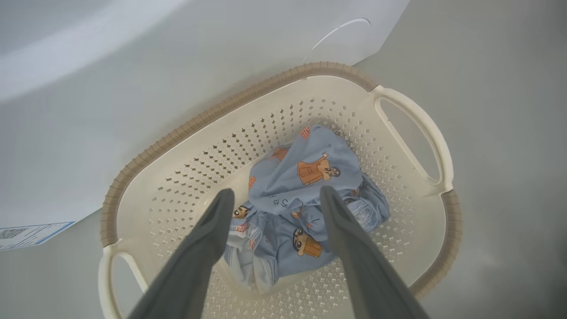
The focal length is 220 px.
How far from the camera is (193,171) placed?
0.251m

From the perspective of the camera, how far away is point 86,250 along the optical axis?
30.5 centimetres

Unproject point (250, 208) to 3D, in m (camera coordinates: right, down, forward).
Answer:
(-0.041, 0.069, 0.277)

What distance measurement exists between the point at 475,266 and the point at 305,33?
38.3 centimetres

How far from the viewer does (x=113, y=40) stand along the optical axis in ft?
0.373

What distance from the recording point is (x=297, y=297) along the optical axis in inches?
10.03

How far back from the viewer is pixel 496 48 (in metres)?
0.367

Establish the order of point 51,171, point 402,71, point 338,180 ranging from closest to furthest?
point 51,171
point 338,180
point 402,71

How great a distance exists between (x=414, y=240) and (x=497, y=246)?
8.08 inches

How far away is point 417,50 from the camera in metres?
0.366

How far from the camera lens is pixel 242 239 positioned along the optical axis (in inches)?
11.01

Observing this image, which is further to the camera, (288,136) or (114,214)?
(288,136)

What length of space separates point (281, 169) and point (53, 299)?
38.2 centimetres

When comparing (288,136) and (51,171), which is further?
(288,136)

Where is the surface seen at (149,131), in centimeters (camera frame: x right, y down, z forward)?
(-11.8, -2.1, 19.2)

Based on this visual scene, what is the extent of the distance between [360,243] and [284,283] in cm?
26.0

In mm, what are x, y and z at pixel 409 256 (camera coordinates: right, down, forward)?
(122, 98, 207)

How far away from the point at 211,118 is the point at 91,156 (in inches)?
4.06

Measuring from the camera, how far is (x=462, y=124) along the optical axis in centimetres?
33.9

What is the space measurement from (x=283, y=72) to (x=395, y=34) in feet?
0.897

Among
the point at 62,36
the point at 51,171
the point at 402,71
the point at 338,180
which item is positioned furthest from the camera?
the point at 402,71

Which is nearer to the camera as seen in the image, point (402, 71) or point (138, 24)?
point (138, 24)

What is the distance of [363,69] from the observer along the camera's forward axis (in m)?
0.355
